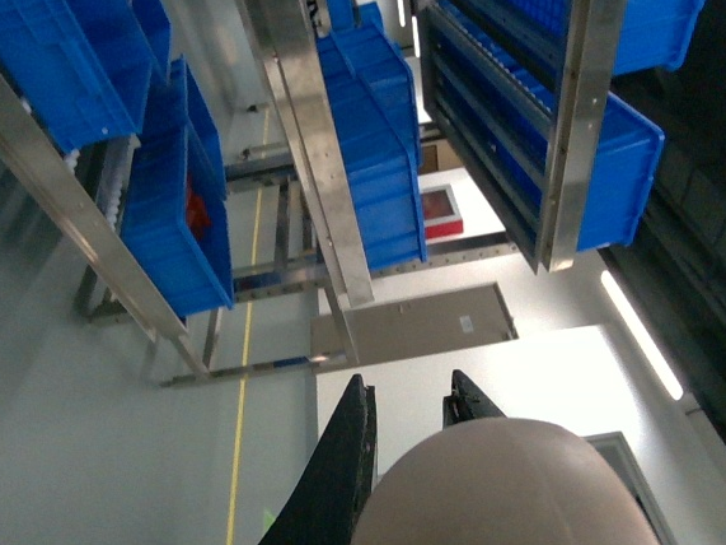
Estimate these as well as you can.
Query: Guess how far the surface at (613, 50) is from the lens. In inches, please. Round it.
Result: 36 inches
Query: How far away from the viewer does the surface at (158, 214) sit? In inches, please. Round it.
Result: 47 inches
Query: what is distance of the surface at (501, 192) to the camera
In inches, please. Round it.
Result: 60 inches
Query: I'd like the distance from the camera to the surface at (82, 111). In inches, please. Round it.
Result: 39 inches
Query: Would the surface at (614, 4) be farther from the viewpoint than the surface at (155, 247)?
Result: no
Query: Need depth of the surface at (349, 532) from the camera. In inches, please. Round it.
Result: 3 inches
